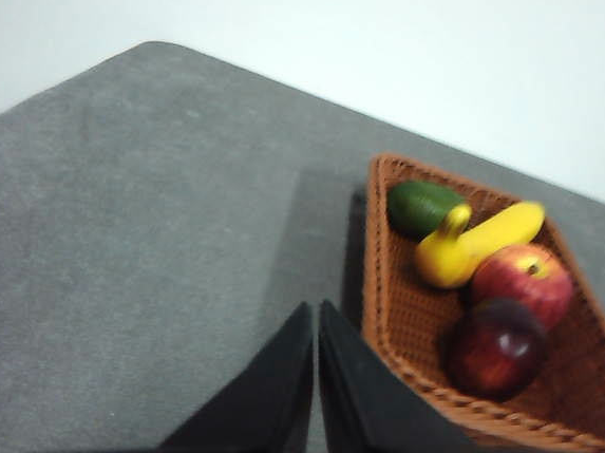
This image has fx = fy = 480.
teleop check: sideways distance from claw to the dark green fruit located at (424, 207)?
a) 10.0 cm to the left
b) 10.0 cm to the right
b
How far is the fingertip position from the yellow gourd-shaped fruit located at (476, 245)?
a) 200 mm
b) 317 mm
b
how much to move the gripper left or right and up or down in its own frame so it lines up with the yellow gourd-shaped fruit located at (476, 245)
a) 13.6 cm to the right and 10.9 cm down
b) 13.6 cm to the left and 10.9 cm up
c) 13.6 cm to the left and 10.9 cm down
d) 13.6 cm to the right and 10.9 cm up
a
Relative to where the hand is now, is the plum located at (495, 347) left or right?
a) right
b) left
a
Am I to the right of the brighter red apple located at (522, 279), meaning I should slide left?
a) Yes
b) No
b
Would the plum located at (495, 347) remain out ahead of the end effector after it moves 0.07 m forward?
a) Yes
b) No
a
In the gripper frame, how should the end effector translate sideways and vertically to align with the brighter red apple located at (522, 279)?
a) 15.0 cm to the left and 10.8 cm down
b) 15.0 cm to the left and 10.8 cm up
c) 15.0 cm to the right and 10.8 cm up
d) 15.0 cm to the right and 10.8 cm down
d
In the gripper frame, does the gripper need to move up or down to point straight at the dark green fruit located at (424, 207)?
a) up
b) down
b
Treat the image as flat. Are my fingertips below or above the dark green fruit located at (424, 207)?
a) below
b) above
a
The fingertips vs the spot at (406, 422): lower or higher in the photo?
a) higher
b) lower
a
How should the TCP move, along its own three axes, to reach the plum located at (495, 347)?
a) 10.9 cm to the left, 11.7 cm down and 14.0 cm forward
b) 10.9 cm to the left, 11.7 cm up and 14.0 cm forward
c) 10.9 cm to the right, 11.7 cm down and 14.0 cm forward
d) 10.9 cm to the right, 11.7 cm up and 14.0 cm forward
c
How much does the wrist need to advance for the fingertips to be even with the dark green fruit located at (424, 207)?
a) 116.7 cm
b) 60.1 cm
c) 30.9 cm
c
